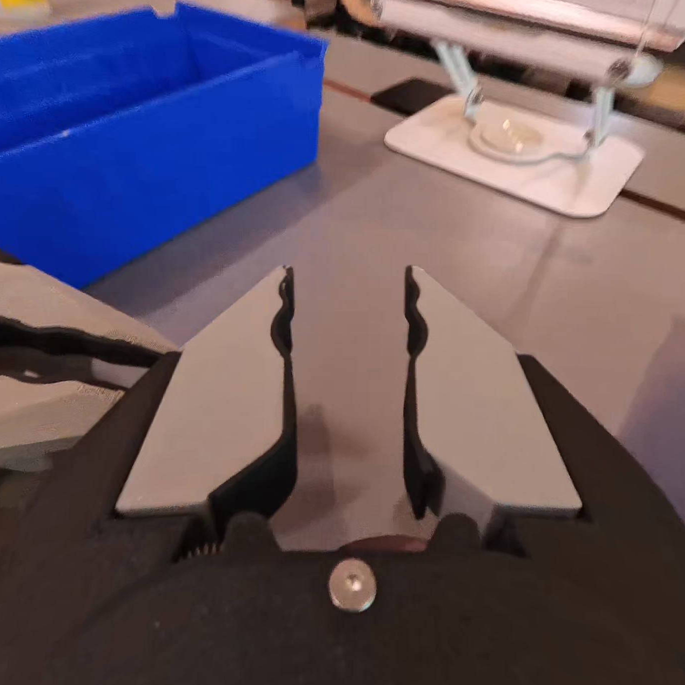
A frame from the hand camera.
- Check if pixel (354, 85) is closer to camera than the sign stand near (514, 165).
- nope
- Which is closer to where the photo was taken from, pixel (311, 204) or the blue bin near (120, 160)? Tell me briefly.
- the blue bin near (120, 160)
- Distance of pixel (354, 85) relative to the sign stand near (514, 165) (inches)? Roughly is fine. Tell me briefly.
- They're about 10in apart.
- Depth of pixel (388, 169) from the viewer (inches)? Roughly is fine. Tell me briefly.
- It's 15in away.
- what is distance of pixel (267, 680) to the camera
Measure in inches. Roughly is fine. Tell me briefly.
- That's 2in.
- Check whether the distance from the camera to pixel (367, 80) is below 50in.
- yep
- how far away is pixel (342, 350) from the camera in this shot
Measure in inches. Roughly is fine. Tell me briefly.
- Depth: 10in.
